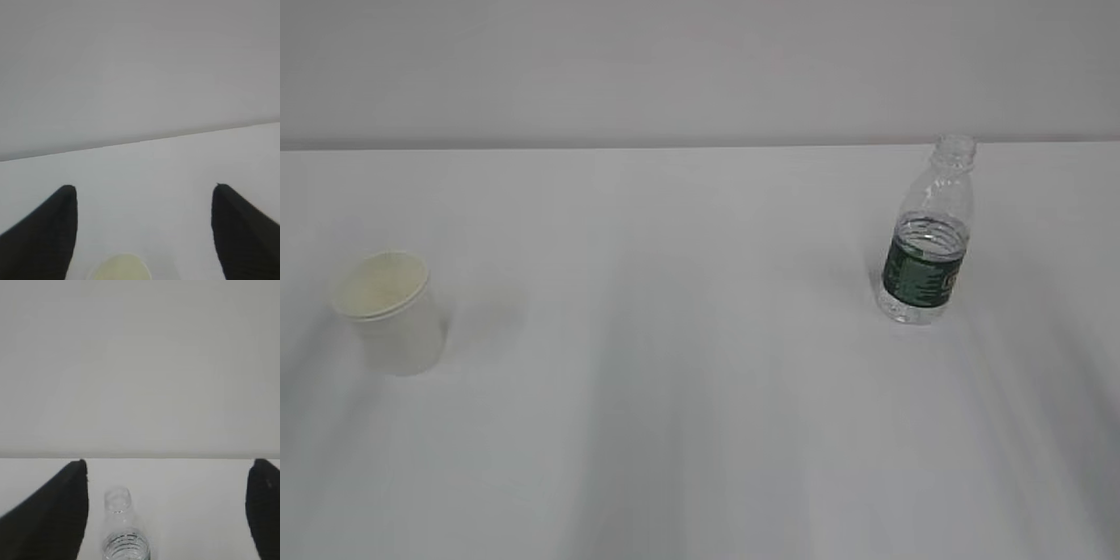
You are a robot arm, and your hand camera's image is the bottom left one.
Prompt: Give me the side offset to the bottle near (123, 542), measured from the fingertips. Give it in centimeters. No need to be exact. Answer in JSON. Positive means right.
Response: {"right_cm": -5}

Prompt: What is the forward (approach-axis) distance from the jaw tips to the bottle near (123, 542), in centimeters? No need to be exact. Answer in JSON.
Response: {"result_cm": 18}

